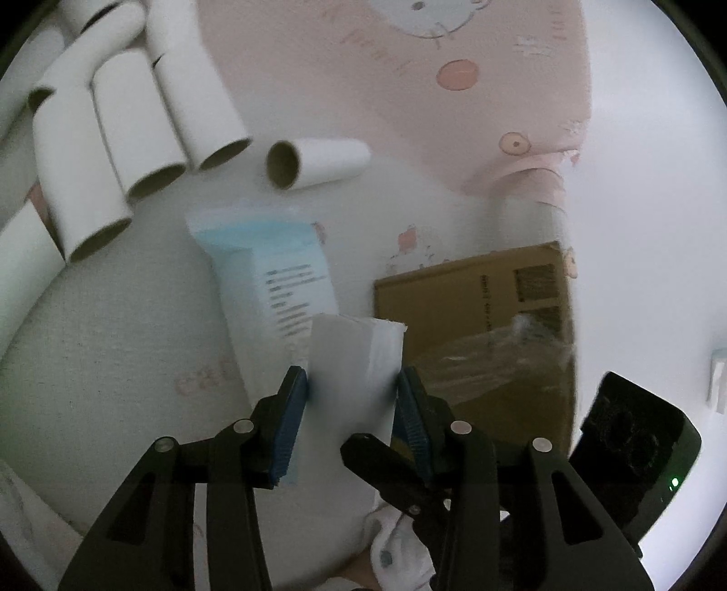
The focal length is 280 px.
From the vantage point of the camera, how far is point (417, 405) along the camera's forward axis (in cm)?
8.9

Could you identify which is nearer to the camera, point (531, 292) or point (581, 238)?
point (531, 292)

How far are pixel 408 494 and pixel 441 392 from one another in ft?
0.511

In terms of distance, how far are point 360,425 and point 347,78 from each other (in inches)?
13.61

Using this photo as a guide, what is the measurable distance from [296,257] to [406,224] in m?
0.239

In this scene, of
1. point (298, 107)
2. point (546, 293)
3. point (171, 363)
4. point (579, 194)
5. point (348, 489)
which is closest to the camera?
point (348, 489)

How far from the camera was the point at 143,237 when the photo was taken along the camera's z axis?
123mm

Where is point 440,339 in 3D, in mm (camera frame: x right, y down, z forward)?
(71, 32, 232)

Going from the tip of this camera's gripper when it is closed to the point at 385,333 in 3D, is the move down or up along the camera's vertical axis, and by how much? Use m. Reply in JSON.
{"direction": "up", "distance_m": 0.022}

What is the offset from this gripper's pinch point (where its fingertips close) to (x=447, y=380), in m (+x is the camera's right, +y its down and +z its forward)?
(0.076, 0.032, 0.092)

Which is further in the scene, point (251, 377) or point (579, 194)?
point (579, 194)

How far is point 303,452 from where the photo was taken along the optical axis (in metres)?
0.115

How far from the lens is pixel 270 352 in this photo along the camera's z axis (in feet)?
0.461

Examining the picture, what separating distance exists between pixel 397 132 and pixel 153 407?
424 millimetres

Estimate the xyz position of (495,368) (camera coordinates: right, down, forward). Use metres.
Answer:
(0.108, 0.052, 0.196)

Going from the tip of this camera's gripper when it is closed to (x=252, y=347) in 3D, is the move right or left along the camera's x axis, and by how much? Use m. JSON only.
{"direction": "left", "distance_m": 0.056}

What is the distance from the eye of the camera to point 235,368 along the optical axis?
0.163 m

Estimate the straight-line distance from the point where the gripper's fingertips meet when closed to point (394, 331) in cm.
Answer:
3.2

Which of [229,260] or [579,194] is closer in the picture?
[229,260]

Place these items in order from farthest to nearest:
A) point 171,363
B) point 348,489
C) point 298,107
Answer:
1. point 298,107
2. point 171,363
3. point 348,489

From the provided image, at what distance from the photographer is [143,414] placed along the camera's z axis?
0.111 metres

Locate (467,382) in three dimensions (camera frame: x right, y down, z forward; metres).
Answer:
(0.090, 0.066, 0.211)

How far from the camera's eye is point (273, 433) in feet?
0.246

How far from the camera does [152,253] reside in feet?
0.421

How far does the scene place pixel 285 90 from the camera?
0.211 meters

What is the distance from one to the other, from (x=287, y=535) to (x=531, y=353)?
0.244 m

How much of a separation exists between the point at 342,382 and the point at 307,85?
296 mm
